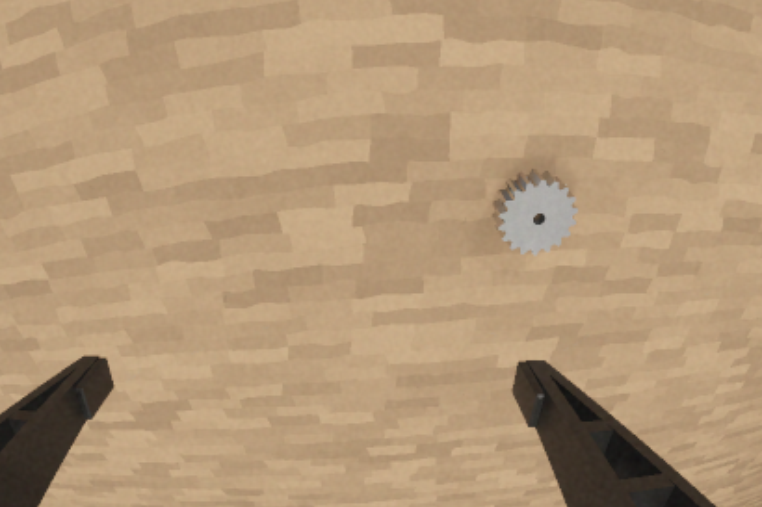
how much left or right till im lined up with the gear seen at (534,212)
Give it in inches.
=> Right by 3.5 in
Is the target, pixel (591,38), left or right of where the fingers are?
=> Right
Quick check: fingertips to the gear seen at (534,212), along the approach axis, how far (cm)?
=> 9.8 cm
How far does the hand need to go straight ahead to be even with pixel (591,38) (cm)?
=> 9.1 cm
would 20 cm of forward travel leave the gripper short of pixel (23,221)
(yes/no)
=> No
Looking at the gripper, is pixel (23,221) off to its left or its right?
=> Left
